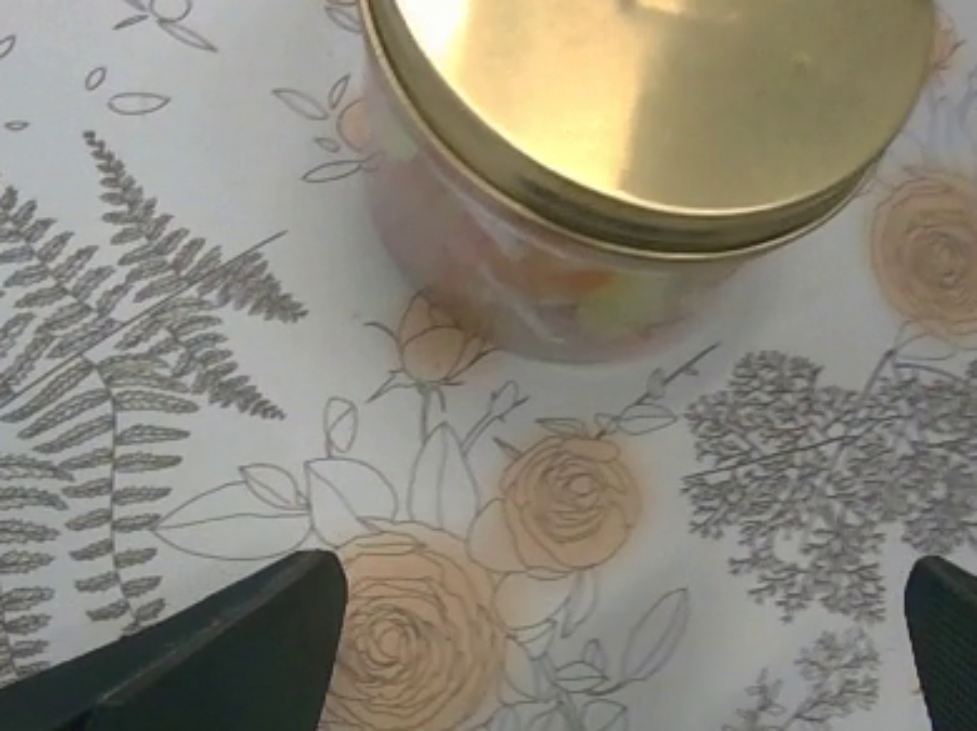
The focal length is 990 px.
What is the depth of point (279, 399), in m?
0.17
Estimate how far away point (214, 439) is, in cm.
17.0
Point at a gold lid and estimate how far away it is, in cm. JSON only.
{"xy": [665, 43], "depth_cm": 12.8}
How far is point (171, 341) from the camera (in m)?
0.17
